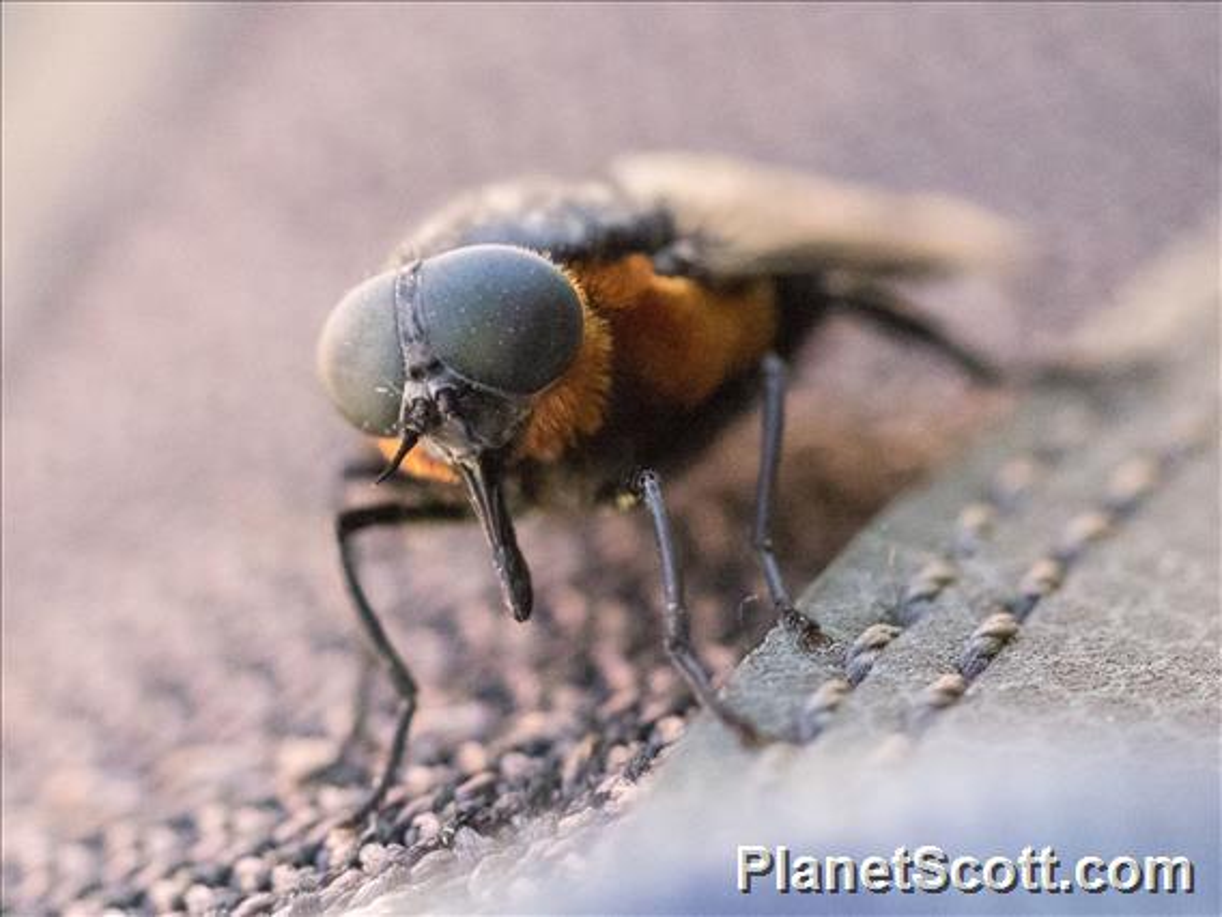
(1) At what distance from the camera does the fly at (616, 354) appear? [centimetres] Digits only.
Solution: 3.9
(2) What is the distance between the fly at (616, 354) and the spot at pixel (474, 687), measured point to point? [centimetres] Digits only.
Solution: 0.6
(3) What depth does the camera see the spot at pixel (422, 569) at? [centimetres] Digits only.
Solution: 4.4
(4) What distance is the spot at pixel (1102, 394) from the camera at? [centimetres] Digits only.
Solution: 4.3
